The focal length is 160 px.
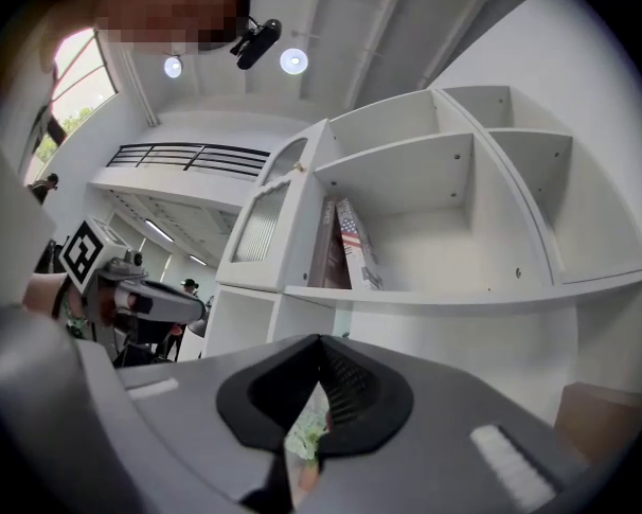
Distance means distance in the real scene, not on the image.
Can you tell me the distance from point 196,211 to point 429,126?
139.92 inches

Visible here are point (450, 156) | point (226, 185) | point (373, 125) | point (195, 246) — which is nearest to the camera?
point (450, 156)

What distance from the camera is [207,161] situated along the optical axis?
7.674 feet

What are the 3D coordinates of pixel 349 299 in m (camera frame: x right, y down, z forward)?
(0.040, 0.060, 0.220)

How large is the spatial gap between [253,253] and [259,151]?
306.6 centimetres

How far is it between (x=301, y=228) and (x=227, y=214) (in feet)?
9.86

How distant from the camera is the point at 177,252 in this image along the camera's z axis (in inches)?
223.11

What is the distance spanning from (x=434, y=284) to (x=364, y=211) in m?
0.30

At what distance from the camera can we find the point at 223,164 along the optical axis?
238.9cm

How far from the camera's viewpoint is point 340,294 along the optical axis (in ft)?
0.76

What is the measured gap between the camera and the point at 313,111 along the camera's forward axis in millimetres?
2634

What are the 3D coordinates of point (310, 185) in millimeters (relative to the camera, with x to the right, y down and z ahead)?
(-26, -181, 388)

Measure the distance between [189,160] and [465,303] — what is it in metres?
3.92

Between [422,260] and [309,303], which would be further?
[422,260]

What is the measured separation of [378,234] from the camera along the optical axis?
0.50 metres

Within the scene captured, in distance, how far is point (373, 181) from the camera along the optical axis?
15.41 inches

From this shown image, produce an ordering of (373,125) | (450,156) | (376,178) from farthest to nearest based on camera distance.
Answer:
1. (373,125)
2. (376,178)
3. (450,156)

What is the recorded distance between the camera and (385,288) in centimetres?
42.5

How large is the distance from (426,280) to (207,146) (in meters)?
3.91

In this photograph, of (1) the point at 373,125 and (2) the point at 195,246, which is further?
(2) the point at 195,246

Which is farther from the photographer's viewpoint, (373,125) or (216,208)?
(216,208)

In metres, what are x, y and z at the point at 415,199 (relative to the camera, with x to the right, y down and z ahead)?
(0.273, -0.165, 0.409)

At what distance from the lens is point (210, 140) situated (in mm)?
2452
